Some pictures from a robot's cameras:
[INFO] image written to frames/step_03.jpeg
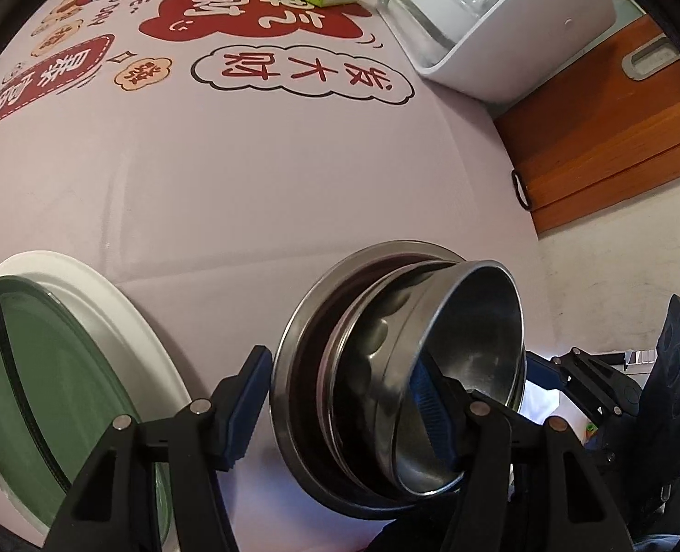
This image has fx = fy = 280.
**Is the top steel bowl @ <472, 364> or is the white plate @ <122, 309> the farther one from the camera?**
the top steel bowl

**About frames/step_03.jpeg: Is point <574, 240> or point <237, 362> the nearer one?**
point <237, 362>

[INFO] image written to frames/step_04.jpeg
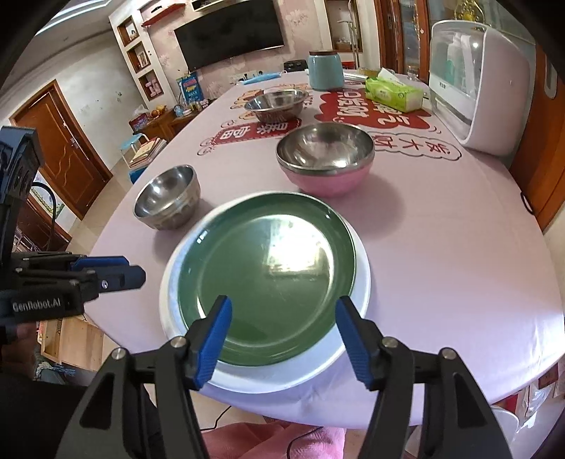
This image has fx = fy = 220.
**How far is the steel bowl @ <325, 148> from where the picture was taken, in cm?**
27.0 cm

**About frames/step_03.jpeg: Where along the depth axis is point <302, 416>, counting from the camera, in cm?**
10.5 cm

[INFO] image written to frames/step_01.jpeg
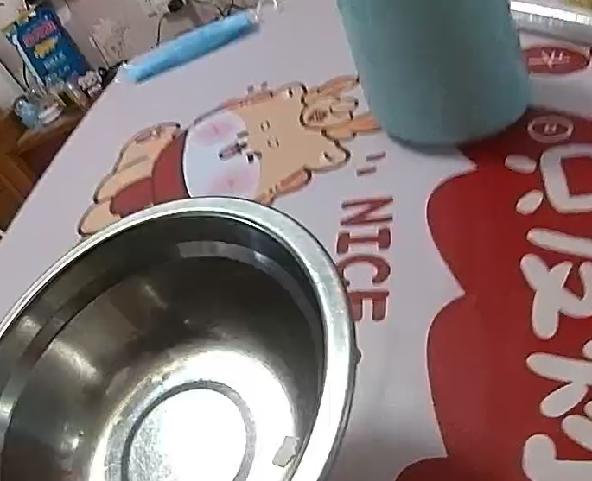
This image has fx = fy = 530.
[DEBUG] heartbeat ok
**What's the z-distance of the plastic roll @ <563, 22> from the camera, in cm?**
36.8 cm

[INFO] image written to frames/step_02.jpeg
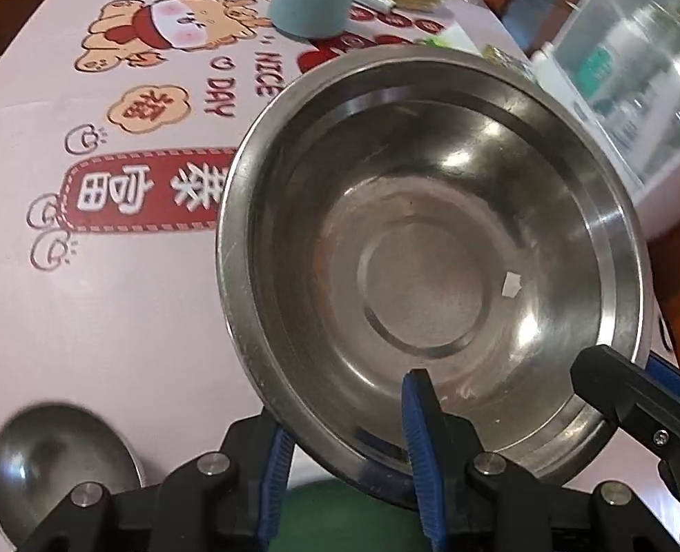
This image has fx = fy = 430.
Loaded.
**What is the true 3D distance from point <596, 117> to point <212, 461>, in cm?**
48.2 cm

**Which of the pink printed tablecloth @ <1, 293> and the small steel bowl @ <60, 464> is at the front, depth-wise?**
the small steel bowl

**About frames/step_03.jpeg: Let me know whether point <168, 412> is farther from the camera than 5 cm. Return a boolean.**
true

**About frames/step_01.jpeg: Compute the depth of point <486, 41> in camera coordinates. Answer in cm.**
27.7 cm

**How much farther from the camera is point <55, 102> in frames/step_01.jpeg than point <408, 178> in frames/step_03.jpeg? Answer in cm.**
184.4 cm

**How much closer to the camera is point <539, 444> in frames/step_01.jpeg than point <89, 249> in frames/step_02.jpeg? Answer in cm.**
12.5 cm

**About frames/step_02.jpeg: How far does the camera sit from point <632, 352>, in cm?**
10.8 cm

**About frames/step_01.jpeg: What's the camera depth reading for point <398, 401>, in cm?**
21.8 cm

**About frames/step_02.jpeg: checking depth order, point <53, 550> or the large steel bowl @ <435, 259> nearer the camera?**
point <53, 550>

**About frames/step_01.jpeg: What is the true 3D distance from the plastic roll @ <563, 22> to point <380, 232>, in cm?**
26.1 cm

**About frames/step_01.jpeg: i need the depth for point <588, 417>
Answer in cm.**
18.2 cm

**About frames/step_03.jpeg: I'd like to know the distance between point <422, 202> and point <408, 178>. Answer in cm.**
2.3 cm

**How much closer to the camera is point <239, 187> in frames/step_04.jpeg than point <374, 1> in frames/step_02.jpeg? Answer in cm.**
25.3 cm

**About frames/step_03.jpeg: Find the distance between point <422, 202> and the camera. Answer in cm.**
21.8 cm

